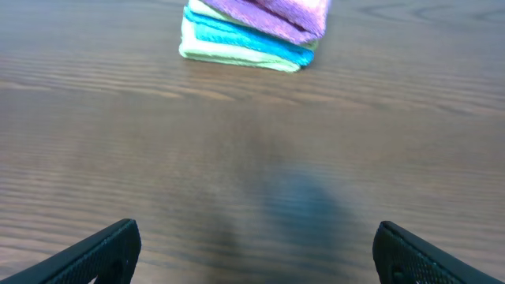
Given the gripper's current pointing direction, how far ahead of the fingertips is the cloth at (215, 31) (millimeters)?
The cloth at (215, 31): 259 millimeters.
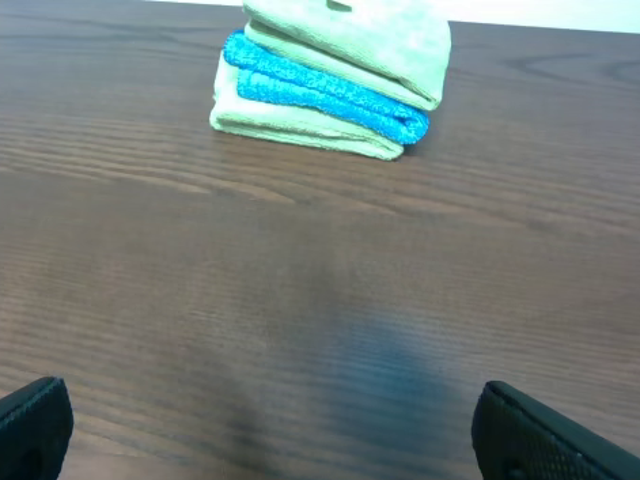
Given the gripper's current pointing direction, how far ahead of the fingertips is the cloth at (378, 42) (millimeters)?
The cloth at (378, 42): 264 millimeters.
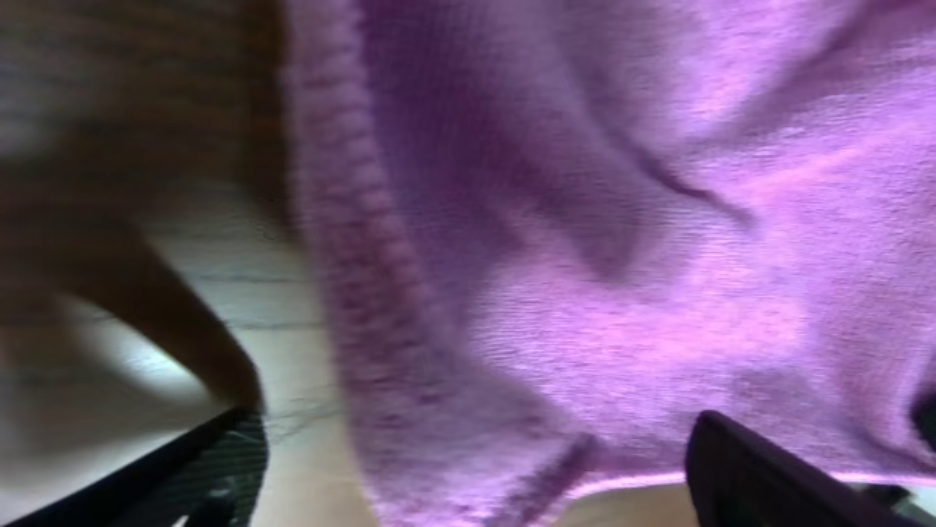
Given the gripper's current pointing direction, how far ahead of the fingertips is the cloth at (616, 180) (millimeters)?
The cloth at (616, 180): 40 millimeters.
